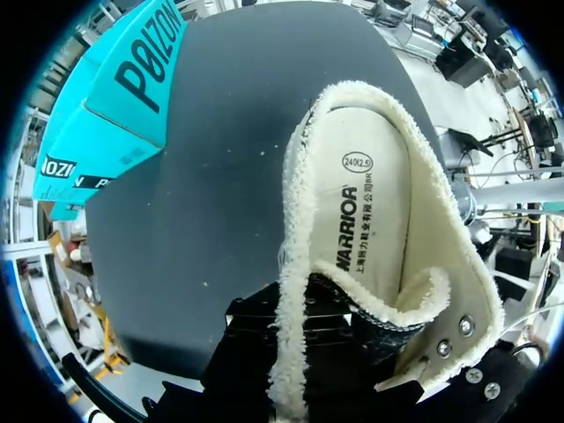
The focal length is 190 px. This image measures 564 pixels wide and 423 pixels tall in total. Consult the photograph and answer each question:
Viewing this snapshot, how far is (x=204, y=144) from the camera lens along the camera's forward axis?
8.17 inches

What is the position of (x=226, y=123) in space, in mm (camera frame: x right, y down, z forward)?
(-83, -122, 208)

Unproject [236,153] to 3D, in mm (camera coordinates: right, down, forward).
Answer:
(-65, -78, 208)

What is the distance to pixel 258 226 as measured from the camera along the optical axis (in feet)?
0.682

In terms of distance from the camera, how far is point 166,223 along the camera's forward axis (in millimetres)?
207

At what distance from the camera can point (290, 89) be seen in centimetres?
20.9

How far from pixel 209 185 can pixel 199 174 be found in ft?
0.070

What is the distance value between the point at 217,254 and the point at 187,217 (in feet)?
0.199

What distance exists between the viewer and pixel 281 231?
208mm

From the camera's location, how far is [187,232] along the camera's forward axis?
20.7 centimetres

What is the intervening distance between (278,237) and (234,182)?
0.267 feet

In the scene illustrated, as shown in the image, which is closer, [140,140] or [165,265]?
[140,140]

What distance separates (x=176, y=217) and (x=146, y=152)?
107mm

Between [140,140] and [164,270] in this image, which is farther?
[164,270]

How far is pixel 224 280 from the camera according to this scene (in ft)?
0.680

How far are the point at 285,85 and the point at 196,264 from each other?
0.871 feet

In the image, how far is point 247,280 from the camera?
208 mm

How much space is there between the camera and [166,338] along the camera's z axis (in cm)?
20.7

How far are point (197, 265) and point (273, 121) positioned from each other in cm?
20.3

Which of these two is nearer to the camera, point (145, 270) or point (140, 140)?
point (140, 140)

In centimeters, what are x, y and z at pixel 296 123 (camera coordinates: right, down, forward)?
(0.8, -11.7, 20.9)
